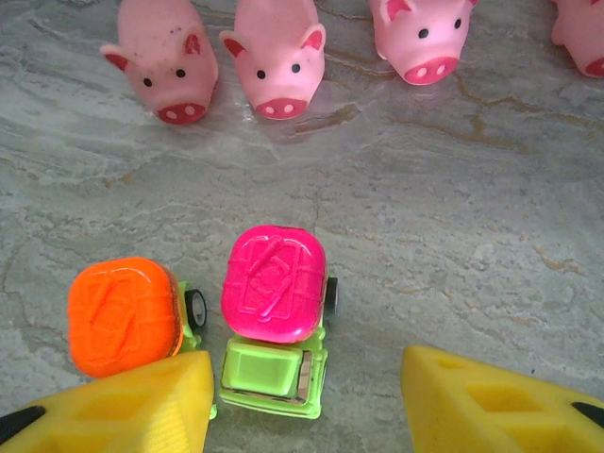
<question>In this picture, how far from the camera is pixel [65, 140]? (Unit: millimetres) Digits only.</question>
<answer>144</answer>
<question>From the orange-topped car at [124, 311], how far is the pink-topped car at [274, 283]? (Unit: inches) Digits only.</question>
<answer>1.5</answer>
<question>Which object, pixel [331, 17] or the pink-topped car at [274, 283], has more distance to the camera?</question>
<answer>pixel [331, 17]</answer>
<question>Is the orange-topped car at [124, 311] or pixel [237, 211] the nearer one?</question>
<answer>orange-topped car at [124, 311]</answer>
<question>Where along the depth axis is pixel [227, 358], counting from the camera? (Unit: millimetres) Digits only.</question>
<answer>91</answer>
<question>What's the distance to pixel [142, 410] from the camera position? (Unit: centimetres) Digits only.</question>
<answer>6.3</answer>
